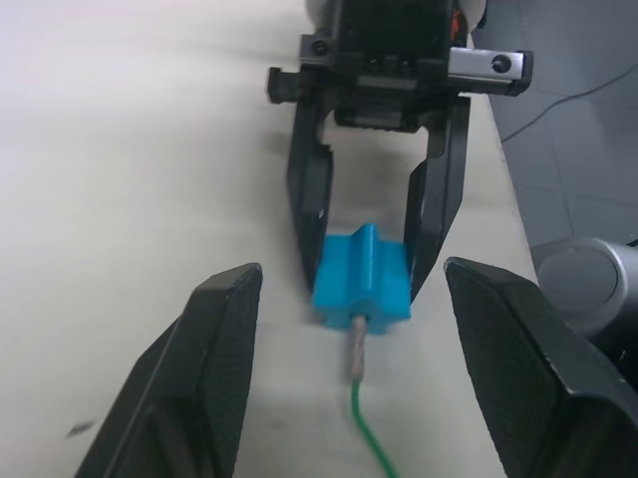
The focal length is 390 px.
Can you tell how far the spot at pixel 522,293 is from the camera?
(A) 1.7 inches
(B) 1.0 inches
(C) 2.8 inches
C
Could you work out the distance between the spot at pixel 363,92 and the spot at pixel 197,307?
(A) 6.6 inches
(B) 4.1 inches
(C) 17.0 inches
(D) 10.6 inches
B
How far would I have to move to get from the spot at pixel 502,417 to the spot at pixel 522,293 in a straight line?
0.9 inches
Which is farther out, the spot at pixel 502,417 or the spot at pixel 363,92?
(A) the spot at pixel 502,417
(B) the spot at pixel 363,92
B
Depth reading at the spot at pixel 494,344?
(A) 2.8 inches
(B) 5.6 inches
A
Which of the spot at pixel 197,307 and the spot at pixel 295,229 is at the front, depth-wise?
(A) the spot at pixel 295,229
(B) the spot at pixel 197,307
B
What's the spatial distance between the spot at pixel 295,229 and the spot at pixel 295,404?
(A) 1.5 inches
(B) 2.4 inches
B
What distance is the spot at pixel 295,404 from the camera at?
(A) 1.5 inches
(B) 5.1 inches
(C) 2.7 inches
B
